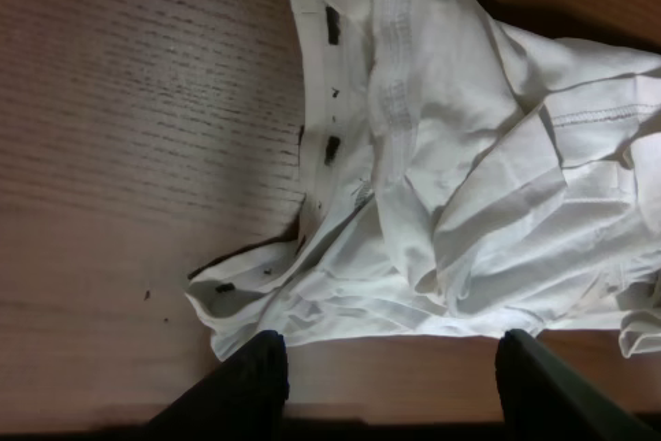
(1) how much do i slide the jaws over and up or down so they're lined up on the T-shirt located at x=501, y=154
Answer in centimeters.
Solution: 4.5 to the right, 0.7 up
(2) How much approach distance remains between the fingertips and the T-shirt located at x=501, y=154? Answer in centimeters. Digits only.
Solution: 10.0
